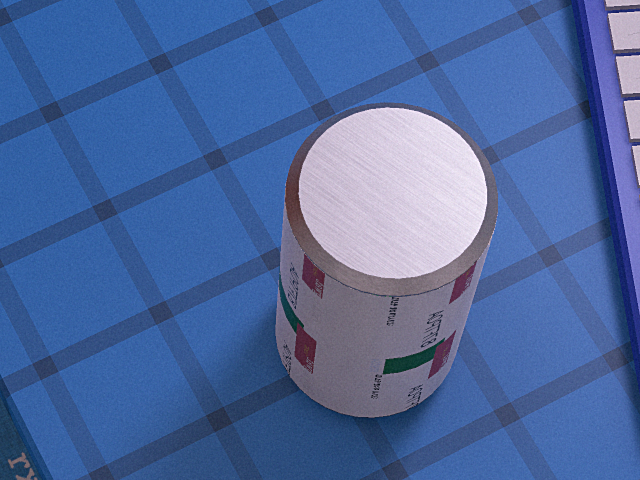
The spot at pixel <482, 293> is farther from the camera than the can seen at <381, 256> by 12.9 centimeters.
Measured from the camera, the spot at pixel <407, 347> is 63.9 centimeters away.
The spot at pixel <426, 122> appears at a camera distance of 61.6 centimeters.
